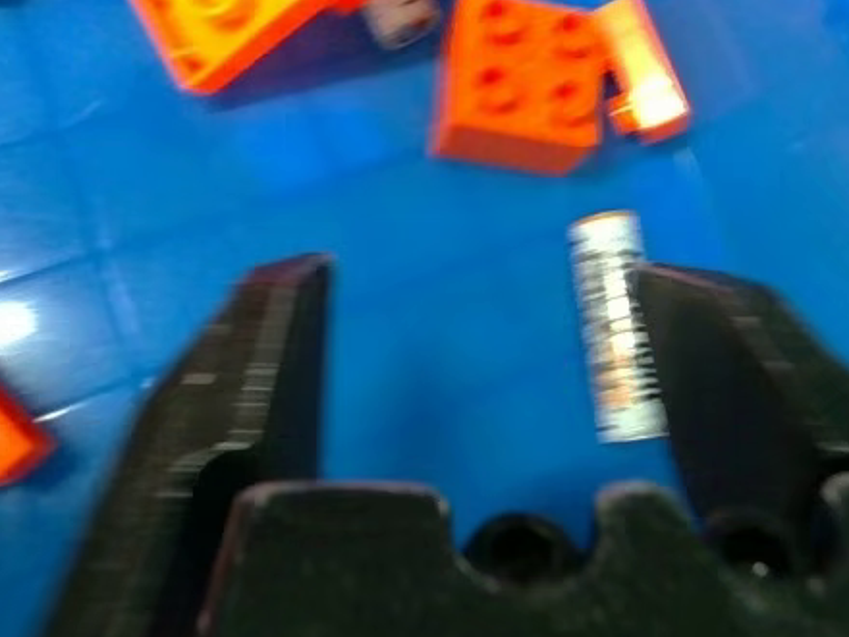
- Can you tell whether the orange brick near <523, 58> is broader than 2cm?
- Yes.
- How far is the orange brick near <523, 58> away from the battery near <604, 242>? Roughly is fine. Use a full sentence.
- Taking depth into account, the orange brick near <523, 58> and the battery near <604, 242> are 4cm apart.
